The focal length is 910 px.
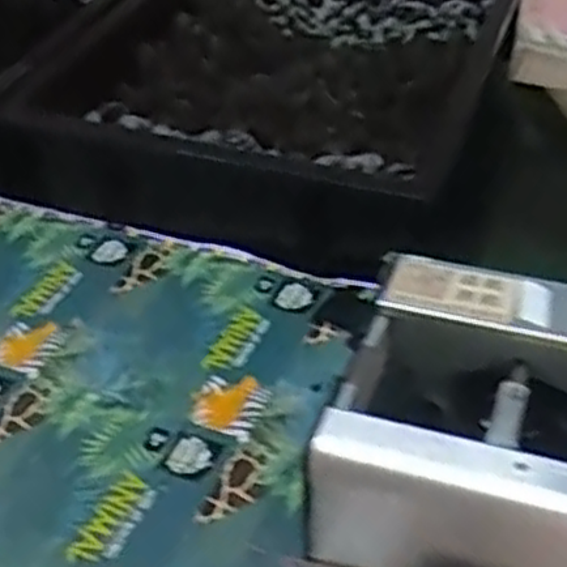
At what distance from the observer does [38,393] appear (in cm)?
54.1

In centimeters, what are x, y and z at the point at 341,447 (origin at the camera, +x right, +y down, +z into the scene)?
(2.0, 5.6, 30.8)

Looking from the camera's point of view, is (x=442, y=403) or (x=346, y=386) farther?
(x=442, y=403)

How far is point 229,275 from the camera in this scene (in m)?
0.62

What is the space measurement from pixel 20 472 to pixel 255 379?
14.2 cm

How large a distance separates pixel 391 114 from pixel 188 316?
22.9 cm

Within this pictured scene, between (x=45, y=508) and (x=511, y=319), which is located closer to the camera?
(x=511, y=319)

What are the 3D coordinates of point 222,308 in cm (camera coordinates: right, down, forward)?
(-3.9, 1.7, 59.1)

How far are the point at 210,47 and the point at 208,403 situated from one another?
36.8 centimetres

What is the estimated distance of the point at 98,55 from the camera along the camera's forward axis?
71.9 cm

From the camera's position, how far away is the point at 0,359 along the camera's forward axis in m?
0.57

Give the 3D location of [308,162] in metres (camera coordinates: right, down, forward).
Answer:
(0.018, -0.083, 0.634)

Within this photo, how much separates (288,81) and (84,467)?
0.36 metres

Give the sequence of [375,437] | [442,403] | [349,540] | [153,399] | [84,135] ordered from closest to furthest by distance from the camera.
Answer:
[375,437] < [349,540] < [442,403] < [153,399] < [84,135]

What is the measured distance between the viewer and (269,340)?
0.56 meters

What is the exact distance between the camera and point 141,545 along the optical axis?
1.486 ft

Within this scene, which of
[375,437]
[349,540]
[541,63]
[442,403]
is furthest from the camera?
[541,63]

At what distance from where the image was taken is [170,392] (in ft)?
1.75

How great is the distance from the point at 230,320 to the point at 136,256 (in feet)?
0.33

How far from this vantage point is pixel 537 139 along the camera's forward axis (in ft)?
2.61

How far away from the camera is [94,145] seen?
685 millimetres

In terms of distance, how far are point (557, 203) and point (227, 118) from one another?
295 millimetres

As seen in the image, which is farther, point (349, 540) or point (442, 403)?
point (442, 403)
